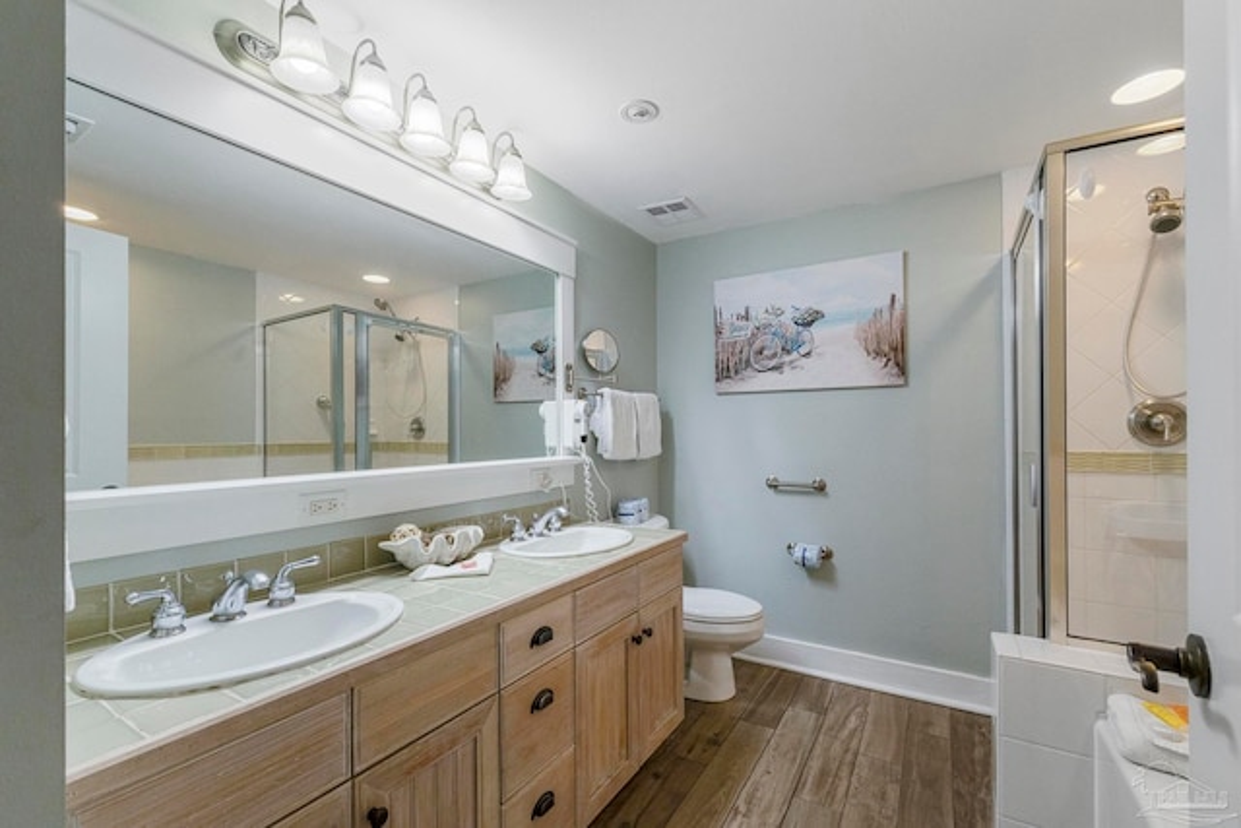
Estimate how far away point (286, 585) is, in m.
1.197
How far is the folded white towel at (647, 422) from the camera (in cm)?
270.1
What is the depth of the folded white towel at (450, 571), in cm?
146.7
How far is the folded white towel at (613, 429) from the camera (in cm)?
246.9
